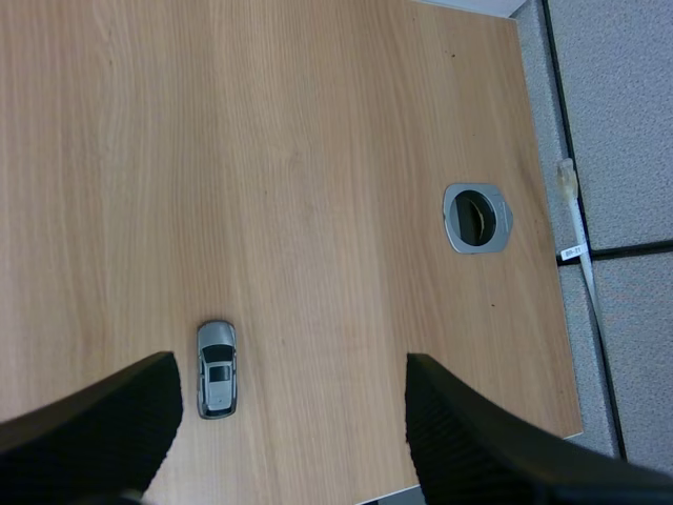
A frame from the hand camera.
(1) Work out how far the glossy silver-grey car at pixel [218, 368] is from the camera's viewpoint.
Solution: 27.8 cm
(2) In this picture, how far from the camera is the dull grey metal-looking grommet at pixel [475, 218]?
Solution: 40.4 cm
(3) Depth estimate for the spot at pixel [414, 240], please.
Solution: 37.4 cm
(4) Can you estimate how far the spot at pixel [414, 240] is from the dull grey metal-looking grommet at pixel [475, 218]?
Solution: 7.6 cm
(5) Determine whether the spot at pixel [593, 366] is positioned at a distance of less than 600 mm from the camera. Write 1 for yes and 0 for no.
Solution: 1
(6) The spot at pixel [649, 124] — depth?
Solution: 33.8 cm
